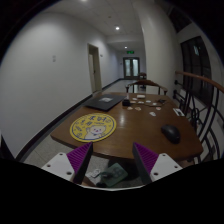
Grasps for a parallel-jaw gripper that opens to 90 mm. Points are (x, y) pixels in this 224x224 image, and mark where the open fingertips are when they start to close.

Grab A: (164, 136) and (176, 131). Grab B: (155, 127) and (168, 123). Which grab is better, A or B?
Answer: A

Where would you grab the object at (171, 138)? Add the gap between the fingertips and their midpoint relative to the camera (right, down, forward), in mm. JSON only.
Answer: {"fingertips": [[168, 141], [180, 134]], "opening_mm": 87, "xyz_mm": [246, 103, 263]}

